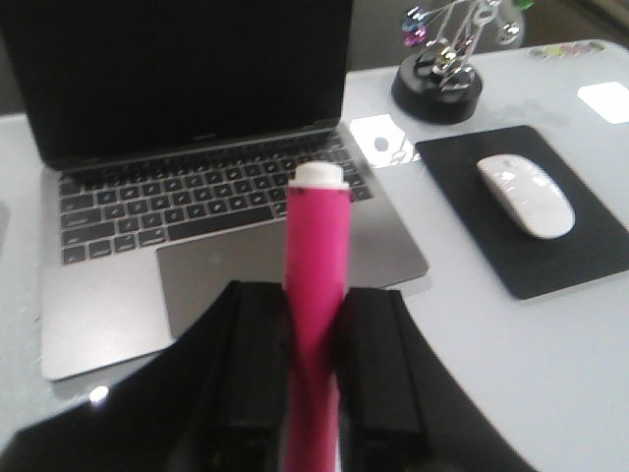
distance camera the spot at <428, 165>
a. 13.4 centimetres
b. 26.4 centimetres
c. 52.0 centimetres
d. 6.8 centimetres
c
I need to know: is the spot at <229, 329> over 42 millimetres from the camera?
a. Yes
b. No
a
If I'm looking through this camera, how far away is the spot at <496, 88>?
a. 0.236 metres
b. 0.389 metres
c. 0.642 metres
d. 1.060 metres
c
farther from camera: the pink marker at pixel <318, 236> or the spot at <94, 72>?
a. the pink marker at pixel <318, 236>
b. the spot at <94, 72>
b
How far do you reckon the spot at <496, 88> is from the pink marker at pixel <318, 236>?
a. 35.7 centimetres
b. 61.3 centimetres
b
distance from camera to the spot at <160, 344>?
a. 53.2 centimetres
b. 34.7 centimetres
b
